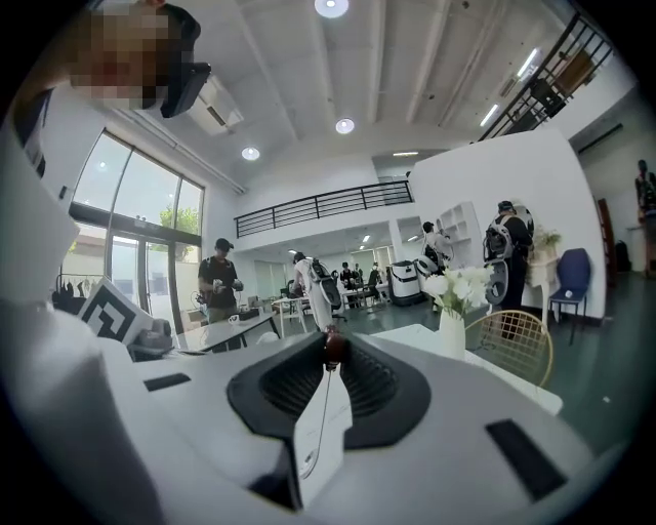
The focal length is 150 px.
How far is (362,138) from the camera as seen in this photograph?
4770 millimetres

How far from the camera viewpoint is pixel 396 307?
143.76 inches

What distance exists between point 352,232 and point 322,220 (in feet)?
3.54

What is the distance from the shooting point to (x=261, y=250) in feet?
18.17

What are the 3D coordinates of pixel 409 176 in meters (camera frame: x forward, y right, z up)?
(4.072, 2.358, 2.512)

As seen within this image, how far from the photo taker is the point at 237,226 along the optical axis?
17.089ft

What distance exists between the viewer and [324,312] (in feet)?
7.62

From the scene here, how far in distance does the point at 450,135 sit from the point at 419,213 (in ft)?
13.48

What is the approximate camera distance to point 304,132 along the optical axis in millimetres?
4721

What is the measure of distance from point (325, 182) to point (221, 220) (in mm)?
3780

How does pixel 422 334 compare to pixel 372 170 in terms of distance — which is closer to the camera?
pixel 422 334

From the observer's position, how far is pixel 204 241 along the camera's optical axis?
386.0 cm

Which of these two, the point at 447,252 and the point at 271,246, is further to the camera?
the point at 271,246

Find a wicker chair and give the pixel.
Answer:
(513, 353)

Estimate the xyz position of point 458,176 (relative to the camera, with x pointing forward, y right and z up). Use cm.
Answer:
(224.1, 242.2, 158.0)

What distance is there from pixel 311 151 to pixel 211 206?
3.98 meters

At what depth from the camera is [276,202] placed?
511.0 centimetres

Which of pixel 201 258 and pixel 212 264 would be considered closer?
pixel 212 264
